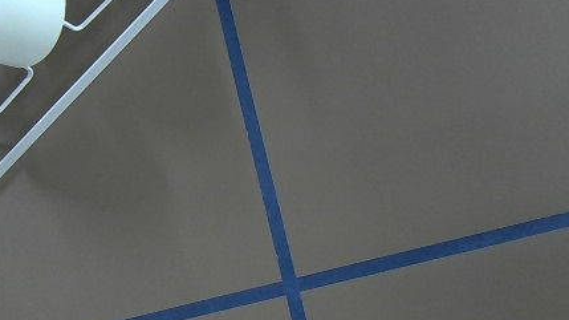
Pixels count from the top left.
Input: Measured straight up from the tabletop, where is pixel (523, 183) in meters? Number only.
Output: 0.000
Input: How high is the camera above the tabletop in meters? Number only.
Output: 0.426
